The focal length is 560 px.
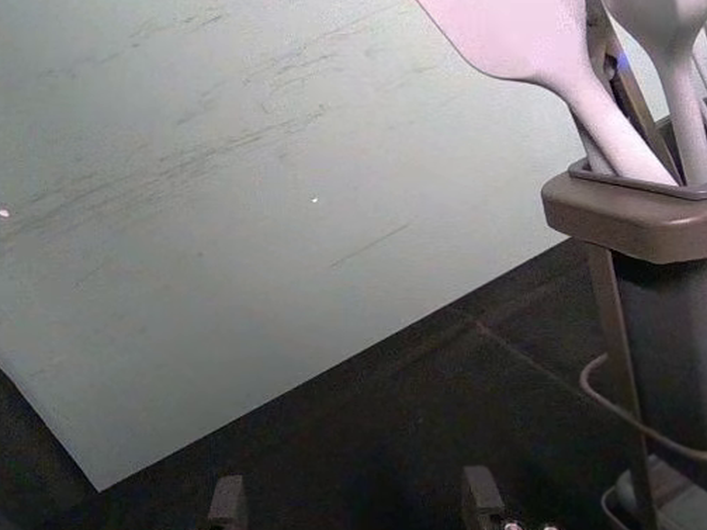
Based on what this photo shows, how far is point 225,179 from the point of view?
658 millimetres

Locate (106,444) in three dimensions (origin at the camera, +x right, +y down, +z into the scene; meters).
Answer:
(-0.324, 0.235, 0.706)

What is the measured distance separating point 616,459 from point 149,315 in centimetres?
54.7

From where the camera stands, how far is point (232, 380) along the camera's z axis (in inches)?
29.15

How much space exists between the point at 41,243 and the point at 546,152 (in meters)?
0.672

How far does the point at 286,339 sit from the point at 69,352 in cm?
27.0

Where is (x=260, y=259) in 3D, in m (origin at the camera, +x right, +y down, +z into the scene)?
(-0.118, -0.007, 0.703)

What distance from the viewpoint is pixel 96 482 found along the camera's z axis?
716mm

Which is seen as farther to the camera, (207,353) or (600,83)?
(207,353)

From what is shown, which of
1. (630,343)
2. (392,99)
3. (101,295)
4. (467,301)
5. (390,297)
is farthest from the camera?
(390,297)

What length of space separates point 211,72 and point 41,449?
48.2 cm

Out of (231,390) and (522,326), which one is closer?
(522,326)

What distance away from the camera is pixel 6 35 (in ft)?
1.767

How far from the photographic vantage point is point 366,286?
77.1 centimetres

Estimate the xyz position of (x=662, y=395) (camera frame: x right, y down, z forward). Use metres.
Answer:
(0.109, 0.046, 0.197)

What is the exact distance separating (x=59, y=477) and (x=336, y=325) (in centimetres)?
39.5

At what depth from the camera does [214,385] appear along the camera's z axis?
2.408ft

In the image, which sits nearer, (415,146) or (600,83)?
(600,83)

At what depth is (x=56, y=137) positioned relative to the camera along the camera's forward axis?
1.906 ft

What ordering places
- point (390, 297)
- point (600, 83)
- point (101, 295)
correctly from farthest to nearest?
point (390, 297) > point (101, 295) > point (600, 83)

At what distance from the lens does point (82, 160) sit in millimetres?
596

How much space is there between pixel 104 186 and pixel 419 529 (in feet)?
1.648

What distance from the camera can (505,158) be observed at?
2.581 ft
